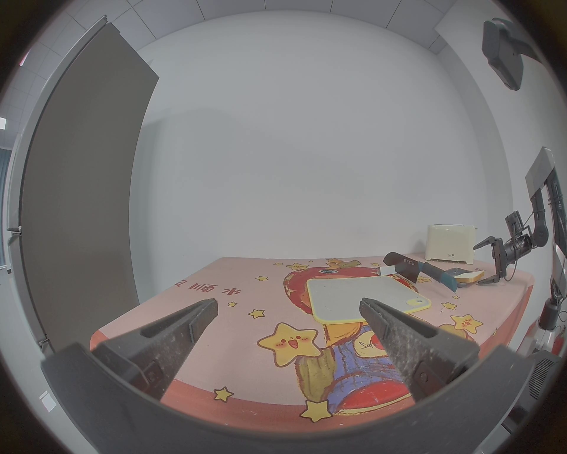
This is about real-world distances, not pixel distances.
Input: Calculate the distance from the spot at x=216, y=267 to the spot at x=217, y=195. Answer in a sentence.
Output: I get 0.334 metres.
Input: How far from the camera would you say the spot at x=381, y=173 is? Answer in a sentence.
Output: It's 0.666 metres away.
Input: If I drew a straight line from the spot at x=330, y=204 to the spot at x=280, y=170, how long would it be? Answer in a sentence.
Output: I get 0.274 metres.
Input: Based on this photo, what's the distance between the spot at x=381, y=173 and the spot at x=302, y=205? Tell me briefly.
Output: approx 0.445 metres
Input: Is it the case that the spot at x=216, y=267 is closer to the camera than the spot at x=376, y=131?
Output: yes
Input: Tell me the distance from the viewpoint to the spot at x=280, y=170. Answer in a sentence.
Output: That's 0.666 metres.
